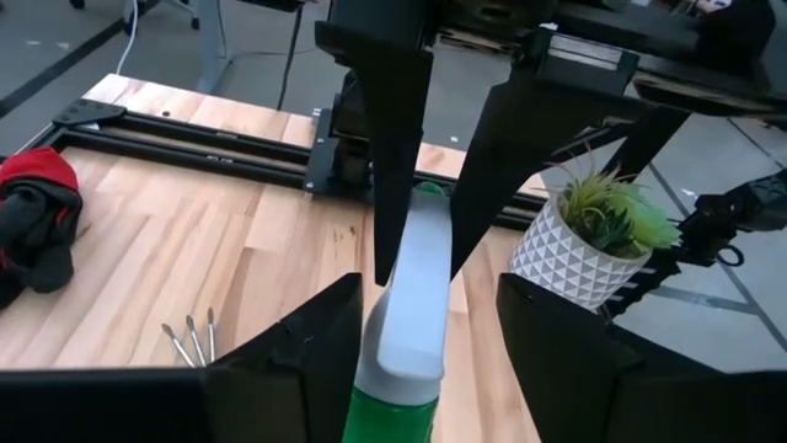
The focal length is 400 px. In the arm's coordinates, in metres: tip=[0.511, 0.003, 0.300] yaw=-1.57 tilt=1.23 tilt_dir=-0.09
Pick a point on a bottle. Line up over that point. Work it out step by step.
Bottle: pixel (402, 342)
Spot straight below the gripper: (433, 294)
Gap right in the picture ~ -0.013 m
Gap up in the picture ~ -0.025 m
Picture right, in the arm's axes = (cos(yaw), sin(yaw)) = (cos(-1.57), sin(-1.57)) = (0.001, -1.000)
Picture up, in the arm's axes = (-sin(yaw), cos(yaw)) = (1.000, 0.001)
Move = gap right * picture right + gap up * picture up = -0.013 * (0.001, -1.000) + (-0.025) * (1.000, 0.001) = (-0.025, 0.013) m
Target = tip + move = (0.511, 0.003) + (-0.025, 0.013) = (0.486, 0.016) m
Length of the move = sqrt((-0.025)**2 + 0.013**2) = 0.028 m
Lined up already (within 0.02 m)? 0.028 >= 0.02, so no
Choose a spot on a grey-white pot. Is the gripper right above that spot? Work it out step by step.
Grey-white pot: pixel (556, 260)
Spot straight below the gripper: (433, 294)
Gap right in the picture ~ 0.232 m
Gap up in the picture ~ 0.259 m
Picture right, in the arm's axes = (cos(yaw), sin(yaw)) = (cos(-1.57), sin(-1.57)) = (0.001, -1.000)
Picture up, in the arm's axes = (-sin(yaw), cos(yaw)) = (1.000, 0.001)
Move = gap right * picture right + gap up * picture up = 0.232 * (0.001, -1.000) + 0.259 * (1.000, 0.001) = (0.259, -0.232) m
Target = tip + move = (0.511, 0.003) + (0.259, -0.232) = (0.770, -0.229) m
Length of the move = sqrt(0.259**2 + (-0.232)**2) = 0.348 m
Lined up (within 0.02 m)? 0.348 >= 0.02, so no
